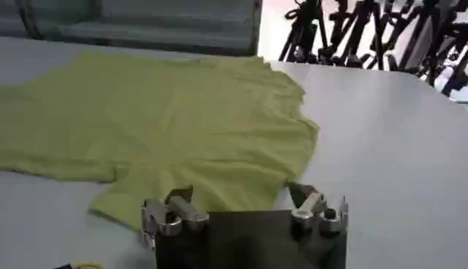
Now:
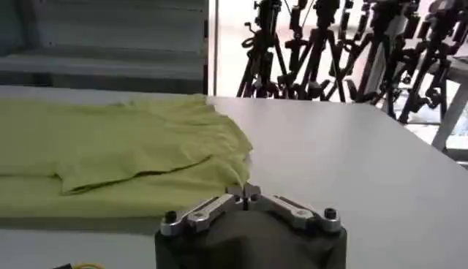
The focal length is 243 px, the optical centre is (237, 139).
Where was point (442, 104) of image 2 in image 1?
out of view
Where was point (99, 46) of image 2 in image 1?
[151, 15]
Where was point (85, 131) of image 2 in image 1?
[177, 80]
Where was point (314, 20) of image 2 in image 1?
out of view
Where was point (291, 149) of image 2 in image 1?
[339, 101]
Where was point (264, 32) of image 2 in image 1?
[310, 4]
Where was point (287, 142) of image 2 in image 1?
[336, 97]
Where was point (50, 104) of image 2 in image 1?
[143, 61]
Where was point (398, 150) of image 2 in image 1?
[431, 108]
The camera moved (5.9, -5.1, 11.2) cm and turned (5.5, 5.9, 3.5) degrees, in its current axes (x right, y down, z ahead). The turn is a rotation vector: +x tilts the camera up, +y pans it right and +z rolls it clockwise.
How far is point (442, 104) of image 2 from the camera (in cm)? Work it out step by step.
Match in image 1: out of view, so can't triangulate
Estimated depth ≈ 121.0 cm
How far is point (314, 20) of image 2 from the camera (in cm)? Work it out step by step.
Match in image 1: out of view, so can't triangulate
Estimated depth ≈ 125.7 cm
